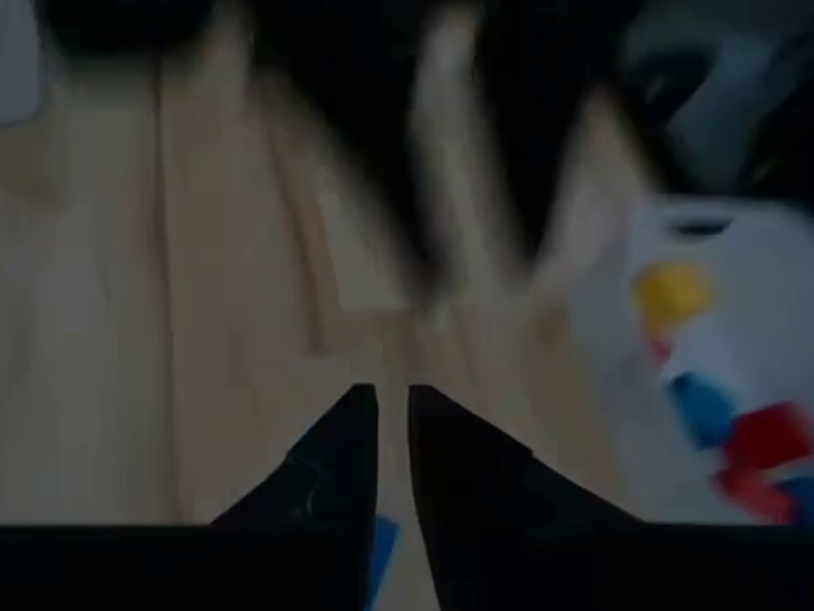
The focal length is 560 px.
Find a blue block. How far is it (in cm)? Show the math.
Location: (702, 403)
Opposite edges: (689, 373), (722, 443)
Size in pixels = √((722 − 689)² + (443 − 373)²) = 77 px
Physical size ≈ 4.1 cm
Distance from the camera = focal length × physical size / size in pixels = 560 × 4.1 / 77 = 29.8 cm
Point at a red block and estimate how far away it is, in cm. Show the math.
Location: (775, 437)
Opposite edges: (760, 409), (778, 465)
Size in pixels = √((778 − 760)² + (465 − 409)²) = 59 px
Physical size ≈ 3.3 cm
Distance from the camera = focal length × physical size / size in pixels = 560 × 3.3 / 59 = 31.3 cm
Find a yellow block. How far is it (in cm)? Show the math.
Location: (671, 285)
Opposite edges: (658, 264), (685, 319)
Size in pixels = √((685 − 658)² + (319 − 264)²) = 61 px
Physical size ≈ 3.9 cm
Distance from the camera = focal length × physical size / size in pixels = 560 × 3.9 / 61 = 35.8 cm
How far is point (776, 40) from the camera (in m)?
2.611
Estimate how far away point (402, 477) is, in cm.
28.3
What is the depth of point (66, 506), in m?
0.240
